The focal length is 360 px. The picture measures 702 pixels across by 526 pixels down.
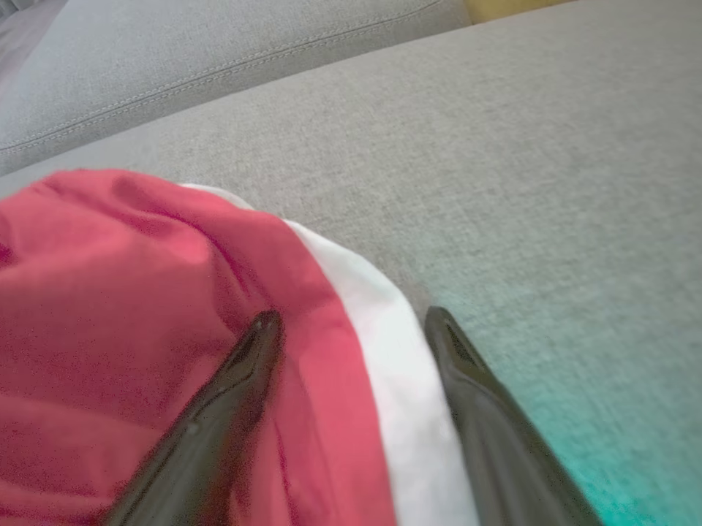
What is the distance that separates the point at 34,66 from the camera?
1.330 ft

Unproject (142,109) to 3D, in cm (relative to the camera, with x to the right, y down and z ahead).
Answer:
(-20.4, -15.0, 35.9)

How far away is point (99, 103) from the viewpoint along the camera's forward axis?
356mm

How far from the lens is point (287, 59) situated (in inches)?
14.23

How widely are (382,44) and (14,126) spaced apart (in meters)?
0.38

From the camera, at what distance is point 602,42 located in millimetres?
199

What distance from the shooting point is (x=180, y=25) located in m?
0.38

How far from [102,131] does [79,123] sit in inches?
0.86

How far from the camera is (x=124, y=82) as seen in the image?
35.8 cm

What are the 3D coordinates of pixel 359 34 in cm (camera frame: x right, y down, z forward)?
(0.8, -22.3, 36.9)

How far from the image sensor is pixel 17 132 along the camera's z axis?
1.179ft

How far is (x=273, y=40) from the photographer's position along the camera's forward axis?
36.1cm

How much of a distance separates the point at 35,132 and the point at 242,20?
23.4cm

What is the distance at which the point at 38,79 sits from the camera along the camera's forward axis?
1.252 ft

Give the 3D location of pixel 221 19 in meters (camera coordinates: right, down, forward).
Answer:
(-0.129, -0.243, 0.373)
